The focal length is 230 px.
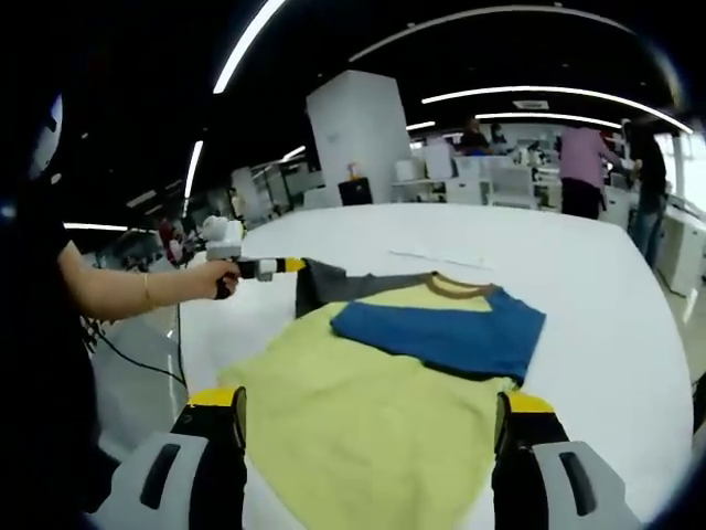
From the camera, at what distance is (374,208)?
4.162 feet

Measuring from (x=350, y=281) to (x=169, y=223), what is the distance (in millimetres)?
5448

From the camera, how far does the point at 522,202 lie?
1749 mm

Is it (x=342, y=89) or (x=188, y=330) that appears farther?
(x=342, y=89)

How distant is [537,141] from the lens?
12.340ft

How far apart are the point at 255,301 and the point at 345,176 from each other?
290.7 centimetres

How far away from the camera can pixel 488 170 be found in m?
1.906

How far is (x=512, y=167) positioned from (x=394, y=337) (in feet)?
7.337

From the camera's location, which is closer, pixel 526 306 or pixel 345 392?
pixel 345 392

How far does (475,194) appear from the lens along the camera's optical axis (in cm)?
206.7

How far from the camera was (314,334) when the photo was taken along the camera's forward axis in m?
0.371

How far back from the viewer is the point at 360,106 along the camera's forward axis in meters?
2.469

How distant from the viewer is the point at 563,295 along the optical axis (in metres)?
0.307

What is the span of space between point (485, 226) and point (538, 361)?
55.8 cm

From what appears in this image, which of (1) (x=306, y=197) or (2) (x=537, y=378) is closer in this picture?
(2) (x=537, y=378)

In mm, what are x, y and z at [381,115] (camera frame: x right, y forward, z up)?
(204, 2701, 2414)

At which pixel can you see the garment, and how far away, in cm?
[386, 409], 22.7 cm

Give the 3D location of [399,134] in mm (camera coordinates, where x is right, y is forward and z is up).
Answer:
(498, 2980, 2268)
